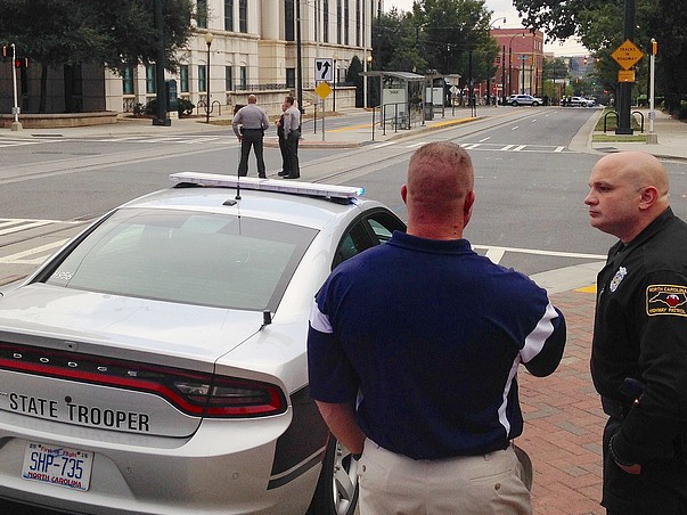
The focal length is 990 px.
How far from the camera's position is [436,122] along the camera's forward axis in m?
55.3

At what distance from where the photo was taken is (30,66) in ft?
157

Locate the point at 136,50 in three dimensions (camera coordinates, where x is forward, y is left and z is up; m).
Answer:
(46.80, 9.81, 9.78)

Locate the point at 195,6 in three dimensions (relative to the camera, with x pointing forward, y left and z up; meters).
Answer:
(54.61, 8.17, 13.86)

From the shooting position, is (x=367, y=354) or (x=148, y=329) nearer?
(x=367, y=354)

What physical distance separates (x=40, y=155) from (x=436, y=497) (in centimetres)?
2693

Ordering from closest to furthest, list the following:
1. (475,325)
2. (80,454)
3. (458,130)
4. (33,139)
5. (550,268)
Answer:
(475,325), (80,454), (550,268), (33,139), (458,130)

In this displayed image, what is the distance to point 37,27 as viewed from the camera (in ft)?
139

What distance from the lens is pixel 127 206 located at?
5.52 metres

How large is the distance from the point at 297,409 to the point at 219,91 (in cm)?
6439

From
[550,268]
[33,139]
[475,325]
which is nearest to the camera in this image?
[475,325]

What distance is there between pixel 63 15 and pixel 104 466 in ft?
137

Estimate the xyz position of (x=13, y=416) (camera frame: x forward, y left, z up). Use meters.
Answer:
(3.96, 1.32, -0.63)

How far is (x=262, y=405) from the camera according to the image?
384cm

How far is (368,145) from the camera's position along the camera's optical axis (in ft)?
112

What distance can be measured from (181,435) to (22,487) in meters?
0.68

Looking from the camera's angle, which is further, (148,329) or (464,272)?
(148,329)

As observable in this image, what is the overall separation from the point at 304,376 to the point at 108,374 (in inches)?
30.5

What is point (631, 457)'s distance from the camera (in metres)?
2.94

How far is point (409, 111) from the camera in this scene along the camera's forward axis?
47.1m

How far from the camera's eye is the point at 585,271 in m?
11.1

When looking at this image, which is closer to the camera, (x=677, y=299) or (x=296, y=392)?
(x=677, y=299)

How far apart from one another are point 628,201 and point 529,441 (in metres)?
2.96
